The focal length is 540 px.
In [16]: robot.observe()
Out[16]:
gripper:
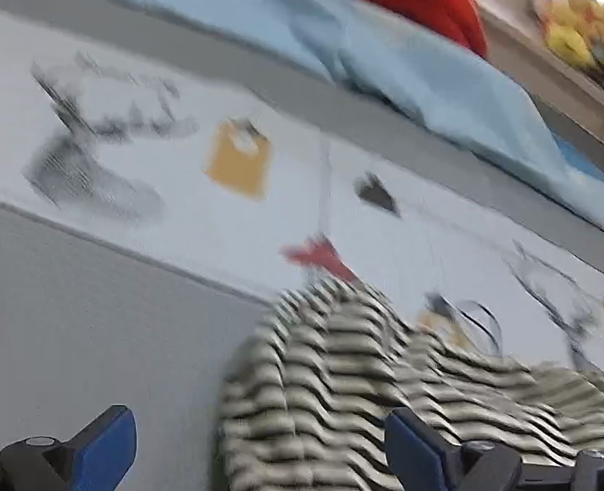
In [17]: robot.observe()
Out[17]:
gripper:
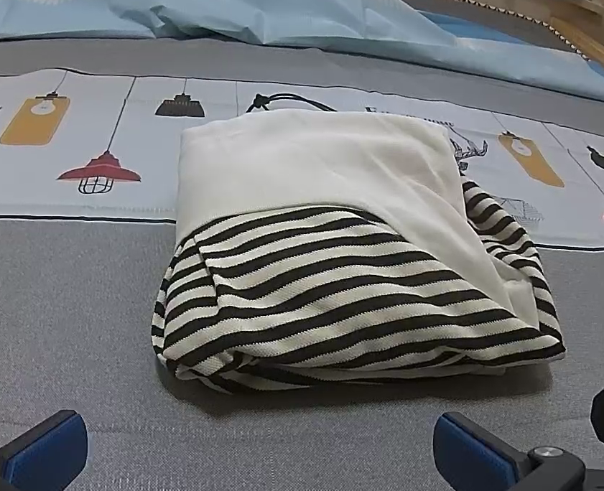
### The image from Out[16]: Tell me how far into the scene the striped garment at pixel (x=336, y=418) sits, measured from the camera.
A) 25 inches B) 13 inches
B)

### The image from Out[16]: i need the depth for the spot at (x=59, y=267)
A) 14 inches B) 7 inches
A)

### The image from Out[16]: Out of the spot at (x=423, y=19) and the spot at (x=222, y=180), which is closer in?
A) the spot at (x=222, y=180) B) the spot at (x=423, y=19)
A)

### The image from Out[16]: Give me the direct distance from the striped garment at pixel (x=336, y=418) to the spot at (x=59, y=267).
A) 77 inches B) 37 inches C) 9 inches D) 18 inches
C)

